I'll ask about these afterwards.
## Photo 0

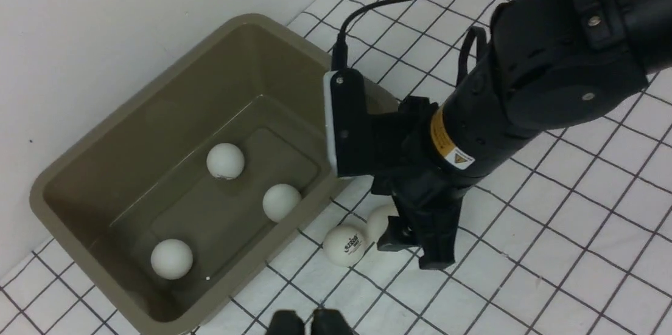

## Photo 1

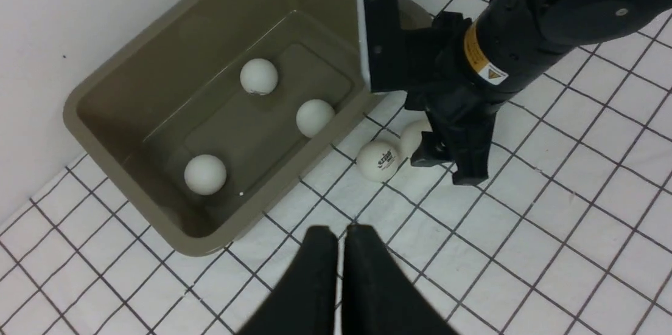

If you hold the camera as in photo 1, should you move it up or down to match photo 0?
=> up
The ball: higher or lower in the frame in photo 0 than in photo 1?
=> lower
